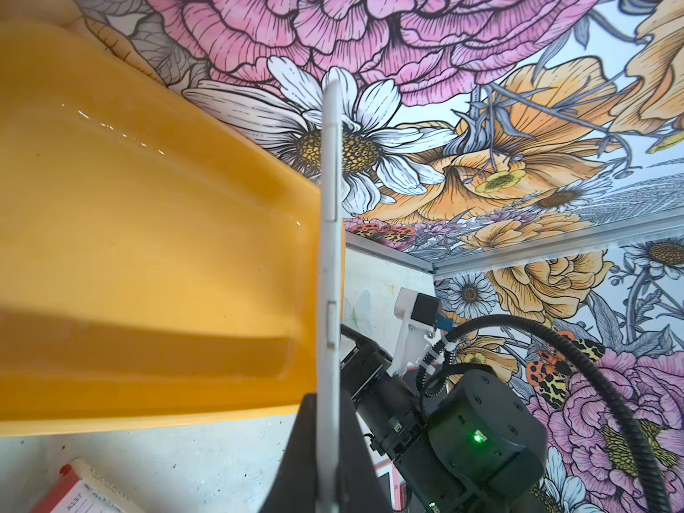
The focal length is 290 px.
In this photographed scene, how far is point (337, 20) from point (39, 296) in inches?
11.87

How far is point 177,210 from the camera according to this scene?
0.300 m

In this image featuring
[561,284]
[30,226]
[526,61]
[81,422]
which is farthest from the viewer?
[561,284]

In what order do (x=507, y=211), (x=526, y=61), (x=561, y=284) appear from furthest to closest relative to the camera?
(x=561, y=284)
(x=507, y=211)
(x=526, y=61)

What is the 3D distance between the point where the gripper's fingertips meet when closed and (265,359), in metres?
0.272

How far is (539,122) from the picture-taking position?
321 mm

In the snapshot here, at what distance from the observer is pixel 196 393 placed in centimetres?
25.9

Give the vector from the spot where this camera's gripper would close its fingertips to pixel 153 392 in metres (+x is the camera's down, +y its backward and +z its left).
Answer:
(0.060, -0.144, 0.156)

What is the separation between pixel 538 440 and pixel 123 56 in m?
0.415

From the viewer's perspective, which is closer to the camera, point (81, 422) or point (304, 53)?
point (81, 422)

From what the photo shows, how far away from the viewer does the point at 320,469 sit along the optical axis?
6.7 cm

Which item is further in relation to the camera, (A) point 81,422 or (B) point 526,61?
(B) point 526,61

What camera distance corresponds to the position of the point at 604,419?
0.593m

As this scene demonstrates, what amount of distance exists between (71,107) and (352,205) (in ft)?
1.139

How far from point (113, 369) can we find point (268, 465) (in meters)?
0.197

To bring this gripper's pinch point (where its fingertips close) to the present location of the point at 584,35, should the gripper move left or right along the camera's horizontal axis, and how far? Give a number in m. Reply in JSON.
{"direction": "right", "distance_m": 0.196}

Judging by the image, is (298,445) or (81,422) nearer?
(298,445)

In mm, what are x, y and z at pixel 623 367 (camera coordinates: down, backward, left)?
(200, -586, -541)

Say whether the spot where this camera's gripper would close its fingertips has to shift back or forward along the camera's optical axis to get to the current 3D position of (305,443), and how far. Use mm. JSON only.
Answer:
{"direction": "back", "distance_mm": 24}

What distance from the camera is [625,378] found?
58.3 cm

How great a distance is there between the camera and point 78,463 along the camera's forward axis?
20.6 cm

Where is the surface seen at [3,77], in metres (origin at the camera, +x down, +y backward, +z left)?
(-0.125, -0.198, 0.252)

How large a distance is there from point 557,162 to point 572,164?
0.93 inches

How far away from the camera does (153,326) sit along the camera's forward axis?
267 mm

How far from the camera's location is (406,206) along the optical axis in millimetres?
491

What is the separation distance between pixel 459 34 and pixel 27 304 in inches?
15.16

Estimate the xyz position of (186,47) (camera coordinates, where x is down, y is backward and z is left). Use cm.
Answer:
(-15.2, -21.3, 12.1)
